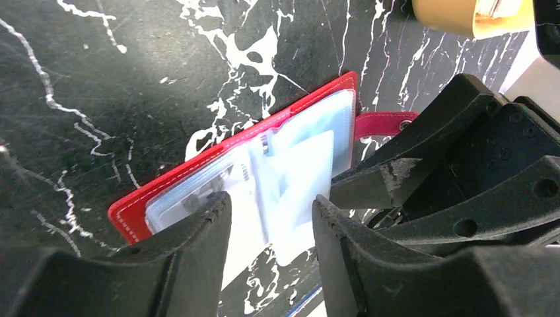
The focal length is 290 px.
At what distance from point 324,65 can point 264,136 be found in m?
0.06

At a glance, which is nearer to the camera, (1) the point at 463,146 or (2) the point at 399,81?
(1) the point at 463,146

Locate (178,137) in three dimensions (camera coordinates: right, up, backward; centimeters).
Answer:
(-4.2, 1.1, -12.4)

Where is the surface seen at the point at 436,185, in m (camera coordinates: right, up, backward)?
(0.101, -0.015, -0.177)

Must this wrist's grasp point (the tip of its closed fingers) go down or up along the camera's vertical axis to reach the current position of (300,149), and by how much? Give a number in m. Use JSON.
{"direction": "up", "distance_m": 0.024}

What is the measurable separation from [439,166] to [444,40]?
141 millimetres

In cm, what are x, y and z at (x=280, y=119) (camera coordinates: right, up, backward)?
(0.3, 2.3, -15.7)

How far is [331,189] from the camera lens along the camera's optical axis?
183 millimetres

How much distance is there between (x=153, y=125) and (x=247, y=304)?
0.20 m

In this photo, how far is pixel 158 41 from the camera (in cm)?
10.0

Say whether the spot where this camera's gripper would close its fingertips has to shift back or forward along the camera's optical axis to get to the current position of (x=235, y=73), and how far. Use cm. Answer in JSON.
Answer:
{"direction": "back", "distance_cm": 2.2}

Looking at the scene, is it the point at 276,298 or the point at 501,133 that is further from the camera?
the point at 276,298

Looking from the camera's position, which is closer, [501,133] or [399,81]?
[501,133]

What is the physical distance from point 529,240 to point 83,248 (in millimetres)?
193

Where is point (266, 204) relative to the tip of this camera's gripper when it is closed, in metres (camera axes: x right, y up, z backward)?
(-0.003, -0.008, -0.022)

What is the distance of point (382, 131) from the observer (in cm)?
22.6

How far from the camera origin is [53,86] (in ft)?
0.28

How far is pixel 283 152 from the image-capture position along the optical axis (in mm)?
159

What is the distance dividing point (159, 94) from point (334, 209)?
8.1 cm

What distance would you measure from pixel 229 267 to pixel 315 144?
9.6 centimetres

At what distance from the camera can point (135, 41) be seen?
96 mm

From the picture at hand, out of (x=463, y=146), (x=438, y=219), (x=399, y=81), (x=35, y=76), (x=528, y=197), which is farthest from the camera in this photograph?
(x=399, y=81)

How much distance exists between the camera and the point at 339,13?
0.15m

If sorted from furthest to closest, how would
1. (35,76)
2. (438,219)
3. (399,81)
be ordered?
(399,81)
(438,219)
(35,76)

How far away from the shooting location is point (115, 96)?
0.10 meters

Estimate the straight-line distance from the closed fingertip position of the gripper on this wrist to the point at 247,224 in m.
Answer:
0.04

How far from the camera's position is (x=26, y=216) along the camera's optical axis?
0.10m
